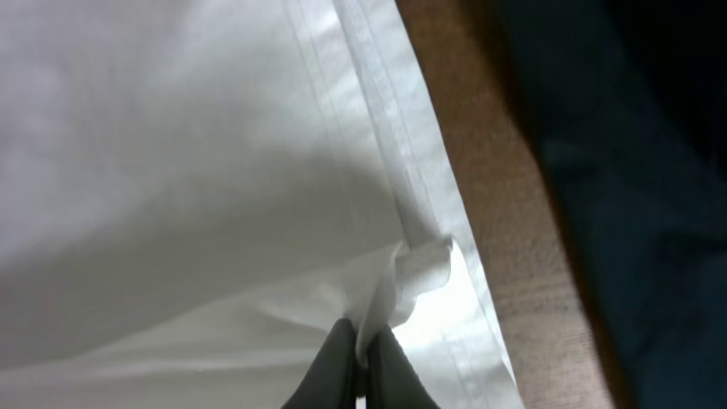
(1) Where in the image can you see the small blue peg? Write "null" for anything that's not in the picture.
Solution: null
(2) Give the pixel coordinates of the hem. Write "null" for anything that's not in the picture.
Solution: x=410, y=148
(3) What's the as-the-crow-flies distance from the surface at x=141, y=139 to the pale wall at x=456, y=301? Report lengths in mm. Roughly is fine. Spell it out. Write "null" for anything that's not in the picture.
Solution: null
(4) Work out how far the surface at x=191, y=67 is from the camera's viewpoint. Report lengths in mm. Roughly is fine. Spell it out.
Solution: one hundred fifty-two millimetres
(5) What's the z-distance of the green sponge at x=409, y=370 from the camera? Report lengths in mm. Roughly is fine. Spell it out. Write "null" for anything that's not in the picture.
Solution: null
